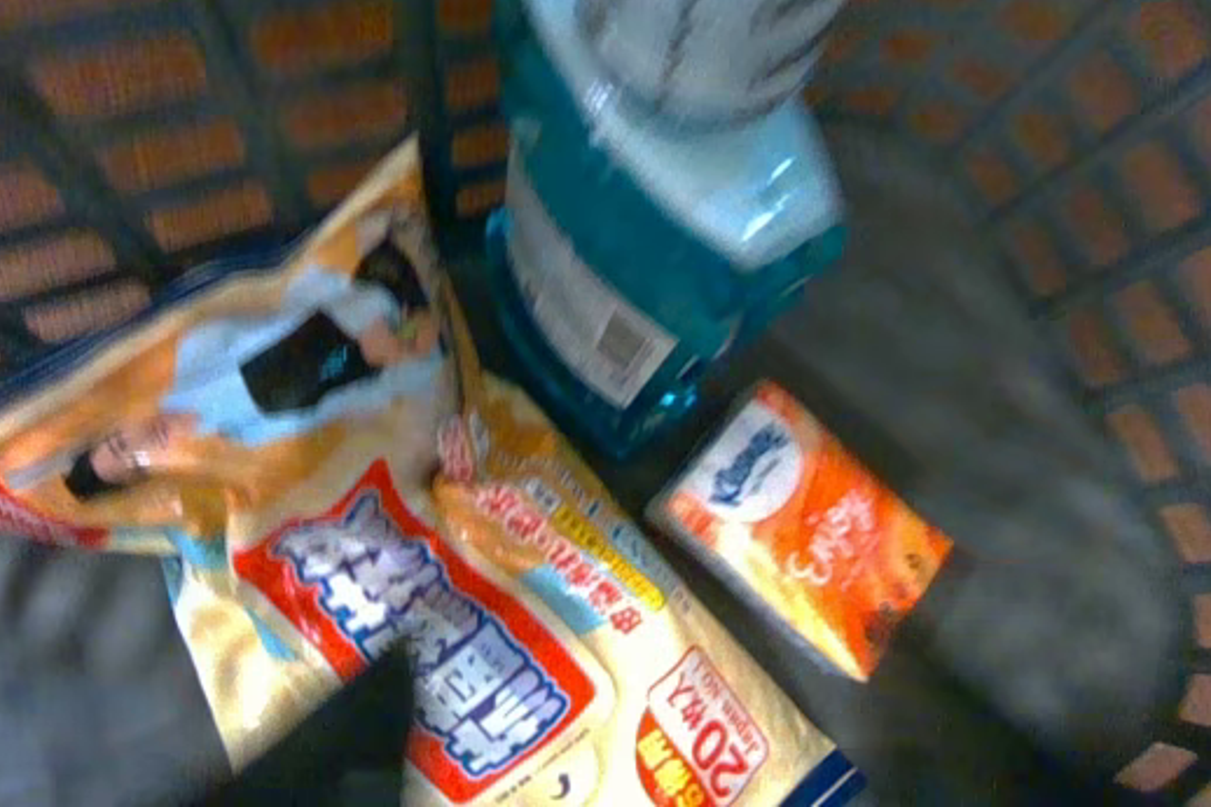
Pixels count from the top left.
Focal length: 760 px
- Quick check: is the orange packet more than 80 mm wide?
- No
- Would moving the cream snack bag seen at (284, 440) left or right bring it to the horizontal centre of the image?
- Right
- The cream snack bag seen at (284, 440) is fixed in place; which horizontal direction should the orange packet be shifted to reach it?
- Left
